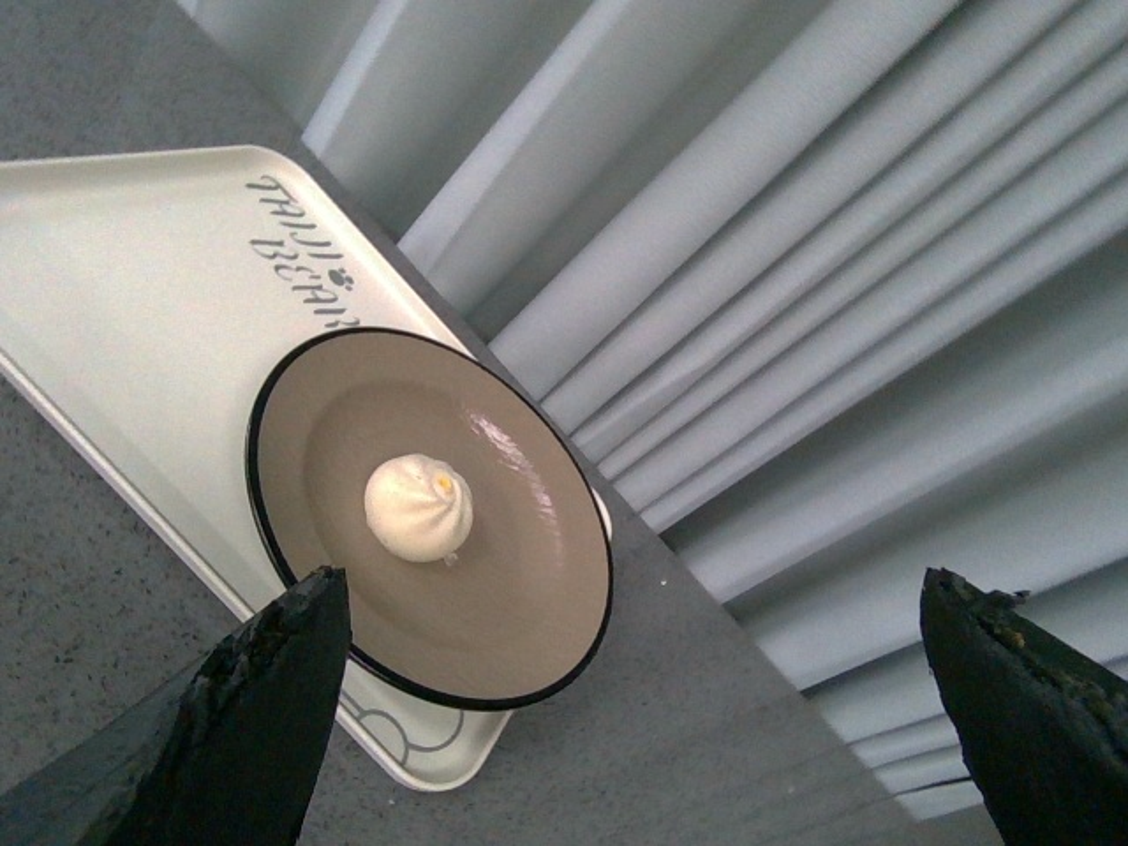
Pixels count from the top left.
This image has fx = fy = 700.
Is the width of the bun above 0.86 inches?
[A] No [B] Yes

[B]

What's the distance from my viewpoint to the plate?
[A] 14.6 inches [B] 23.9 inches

[A]

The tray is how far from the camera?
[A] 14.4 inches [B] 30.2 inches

[A]

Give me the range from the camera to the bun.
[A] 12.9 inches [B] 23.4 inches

[A]

